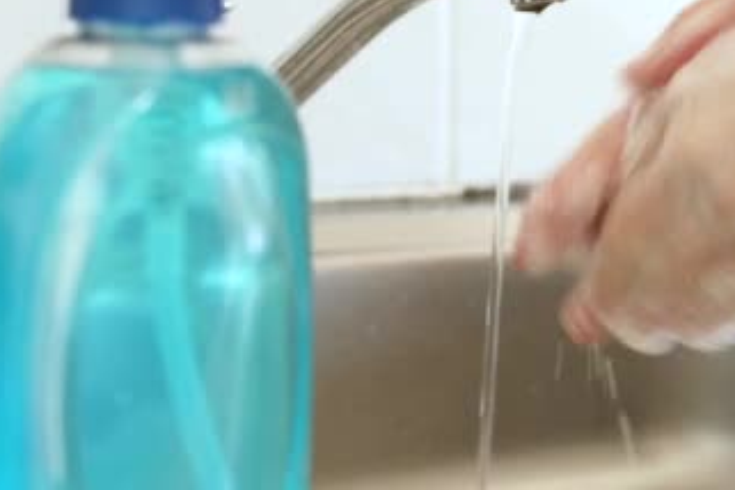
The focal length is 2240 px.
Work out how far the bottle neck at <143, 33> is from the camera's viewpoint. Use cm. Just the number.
54.6

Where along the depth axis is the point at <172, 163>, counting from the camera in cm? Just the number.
55.3

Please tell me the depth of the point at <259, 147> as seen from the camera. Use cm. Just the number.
56.0

